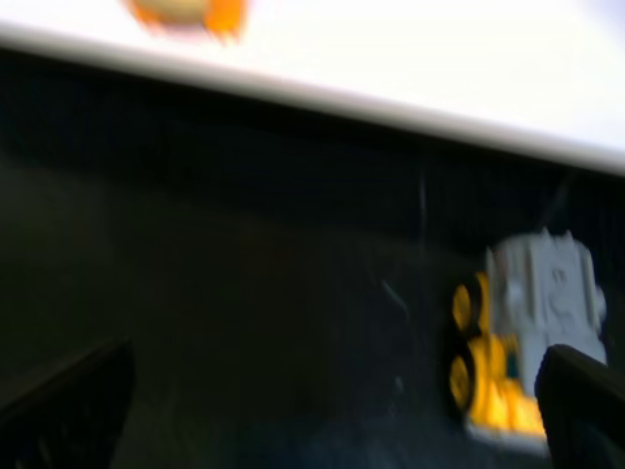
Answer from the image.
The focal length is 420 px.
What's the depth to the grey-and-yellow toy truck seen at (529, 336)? 0.196 meters.
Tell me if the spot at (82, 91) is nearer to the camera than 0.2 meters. No.
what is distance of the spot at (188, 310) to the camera 0.262 meters.
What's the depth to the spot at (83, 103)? 0.324 meters.
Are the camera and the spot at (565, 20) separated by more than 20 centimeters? Yes.
